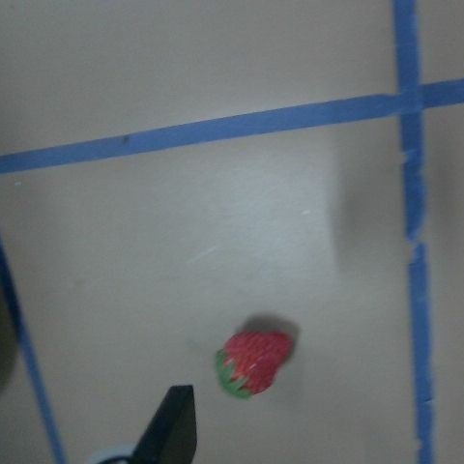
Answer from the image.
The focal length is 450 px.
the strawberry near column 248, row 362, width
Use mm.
Around 30 millimetres, I'd say.

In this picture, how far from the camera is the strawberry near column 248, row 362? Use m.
It's roughly 0.22 metres from the lens.

